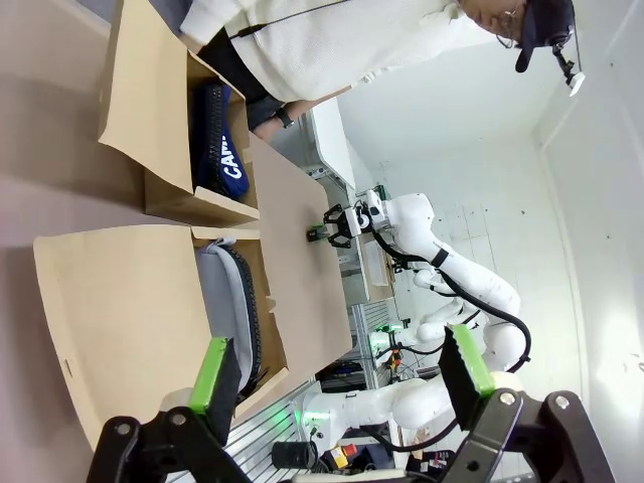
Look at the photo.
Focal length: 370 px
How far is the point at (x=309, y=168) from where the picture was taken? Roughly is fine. approx. 5 feet
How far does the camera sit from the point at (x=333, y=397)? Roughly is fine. approx. 4 feet
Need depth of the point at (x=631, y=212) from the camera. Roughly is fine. approx. 6 feet
